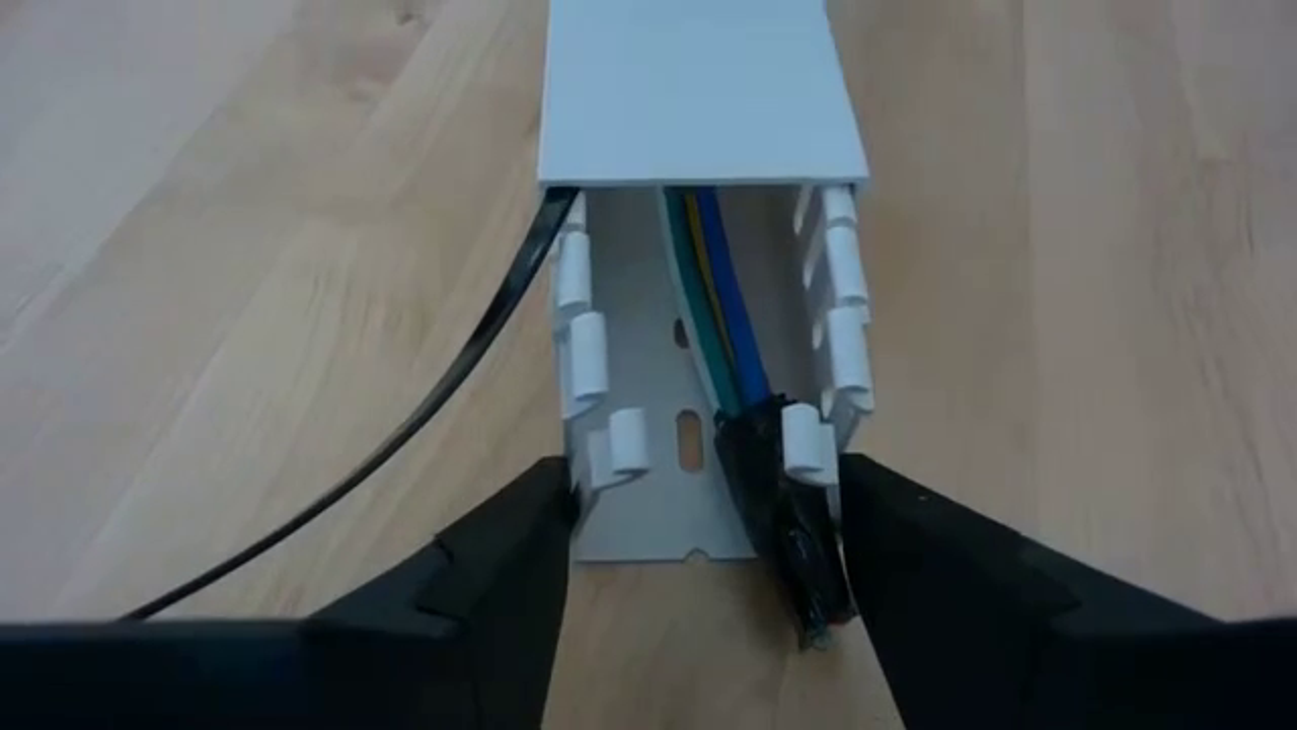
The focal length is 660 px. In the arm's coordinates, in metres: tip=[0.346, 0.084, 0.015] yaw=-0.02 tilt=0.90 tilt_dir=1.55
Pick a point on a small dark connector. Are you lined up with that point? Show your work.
Small dark connector: at (781, 505)
Where the gripper would land if lowered straight down: (706, 516)
Error right in the picture: about 0.011 m
Error up in the picture: about -0.003 m
Picture right, in the arm's axes = (cos(yaw), sin(yaw)) = (cos(-0.02), sin(-0.02)) = (1.000, -0.020)
Picture up, in the arm's axes = (-sin(yaw), cos(yaw)) = (0.020, 1.000)
Move = error right * picture right + error up * picture up = 0.011 * (1.000, -0.020) + (-0.003) * (0.020, 1.000) = (0.011, -0.003) m
New position = tip + move = (0.346, 0.084) + (0.011, -0.003) = (0.357, 0.081) m
Length of the move = sqrt(0.011^2 + (-0.003)^2) = 0.011 m
Lined up (within 0.02 m)? 0.011 < 0.02, so yes
